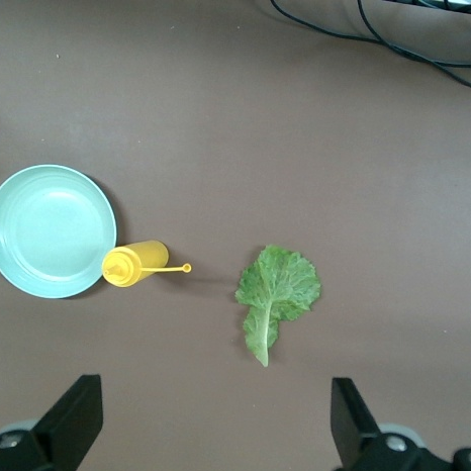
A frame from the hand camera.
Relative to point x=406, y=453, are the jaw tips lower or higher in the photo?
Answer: Higher.
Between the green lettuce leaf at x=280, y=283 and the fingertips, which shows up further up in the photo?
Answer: The green lettuce leaf at x=280, y=283.
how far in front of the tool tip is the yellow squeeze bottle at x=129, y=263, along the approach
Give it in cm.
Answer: 28.8 cm.
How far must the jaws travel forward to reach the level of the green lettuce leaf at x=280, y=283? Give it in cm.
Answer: 41.3 cm.
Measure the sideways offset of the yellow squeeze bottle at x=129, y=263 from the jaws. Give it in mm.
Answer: Left: 120 mm.
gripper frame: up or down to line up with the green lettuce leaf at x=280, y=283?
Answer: Down.
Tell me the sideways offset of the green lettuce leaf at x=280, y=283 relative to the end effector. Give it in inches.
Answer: Right: 2.6 in.
